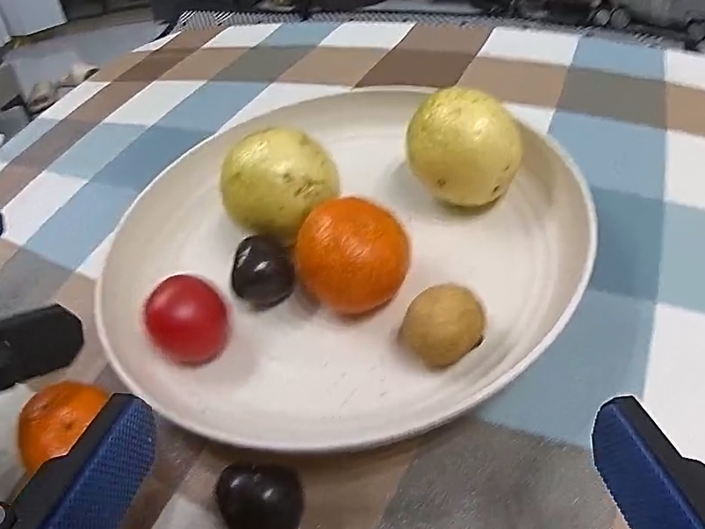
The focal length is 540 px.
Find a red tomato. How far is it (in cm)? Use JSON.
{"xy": [185, 315], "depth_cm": 17.9}
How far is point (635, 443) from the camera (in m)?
0.082
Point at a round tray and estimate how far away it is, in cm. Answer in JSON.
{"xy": [303, 378], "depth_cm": 18.4}
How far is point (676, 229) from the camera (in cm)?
20.8
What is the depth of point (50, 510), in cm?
6.3
